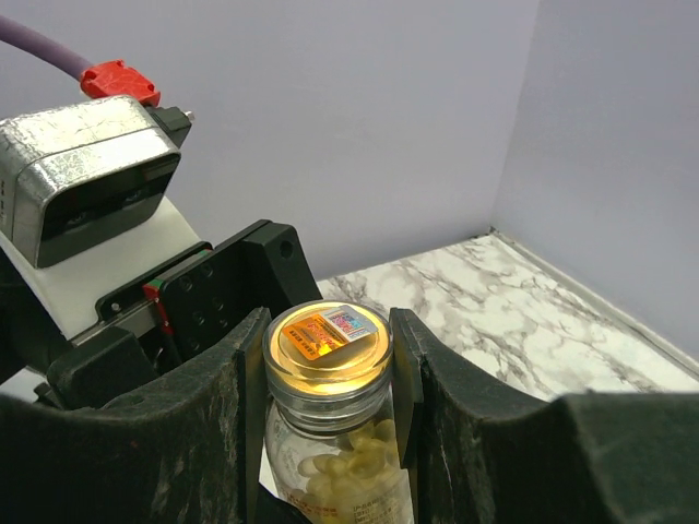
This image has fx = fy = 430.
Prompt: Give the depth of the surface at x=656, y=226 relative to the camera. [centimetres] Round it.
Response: 62

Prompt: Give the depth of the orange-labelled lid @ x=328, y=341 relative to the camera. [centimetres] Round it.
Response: 13

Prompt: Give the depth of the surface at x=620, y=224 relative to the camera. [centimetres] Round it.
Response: 67

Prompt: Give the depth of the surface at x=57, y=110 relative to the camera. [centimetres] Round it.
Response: 11

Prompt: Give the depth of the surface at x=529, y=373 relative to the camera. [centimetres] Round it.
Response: 59

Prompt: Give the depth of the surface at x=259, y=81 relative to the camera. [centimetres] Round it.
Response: 57

